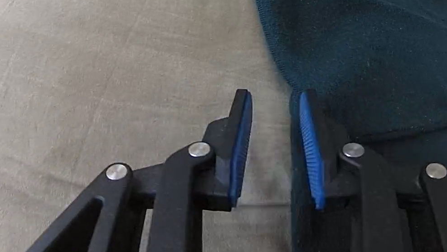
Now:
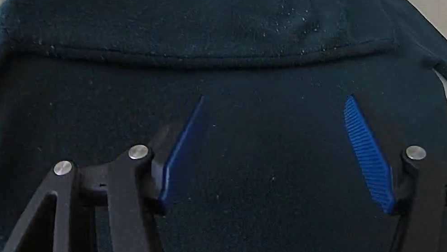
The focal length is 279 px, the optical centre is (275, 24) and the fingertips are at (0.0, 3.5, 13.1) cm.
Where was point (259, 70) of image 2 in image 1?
out of view
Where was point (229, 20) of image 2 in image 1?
[439, 92]
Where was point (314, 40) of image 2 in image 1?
out of view
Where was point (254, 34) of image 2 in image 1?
out of view
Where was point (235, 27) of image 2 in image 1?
[443, 97]
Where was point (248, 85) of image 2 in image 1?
out of view
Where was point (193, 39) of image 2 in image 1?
[425, 111]
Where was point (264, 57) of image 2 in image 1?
out of view
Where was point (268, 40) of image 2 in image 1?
out of view
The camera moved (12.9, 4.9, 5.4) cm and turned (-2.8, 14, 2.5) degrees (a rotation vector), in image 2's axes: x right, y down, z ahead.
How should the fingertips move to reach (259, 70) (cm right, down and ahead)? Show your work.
In image 1: out of view, so can't triangulate
Depth ≈ 19.5 cm
Right of the camera = (x − centre x) × depth / focal length = (259 − 275) × 19.5 / 279 = -1.1 cm
Down from the camera = (y − centre y) × depth / focal length = (70 − 24) × 19.5 / 279 = 3.2 cm
From the fingertips = (right, down, depth) − fingertips = (-1.1, 3.2, 19.5) − (0.0, 3.5, 13.1) = (-1.1, -0.3, 6.4) cm
Between the fingers? no
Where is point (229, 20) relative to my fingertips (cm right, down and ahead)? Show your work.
In image 1: (439, 92)
Lens distortion: too large to triangulate
Depth ≈ 20.3 cm
Right of the camera = (x − centre x) × depth / focal length = (229 − 275) × 20.3 / 279 = -3.3 cm
Down from the camera = (y − centre y) × depth / focal length = (20 − 24) × 20.3 / 279 = -0.3 cm
From the fingertips = (right, down, depth) − fingertips = (-3.3, -0.3, 20.3) − (0.0, 3.5, 13.1) = (-3.3, -3.8, 7.2) cm
Between the fingers? no
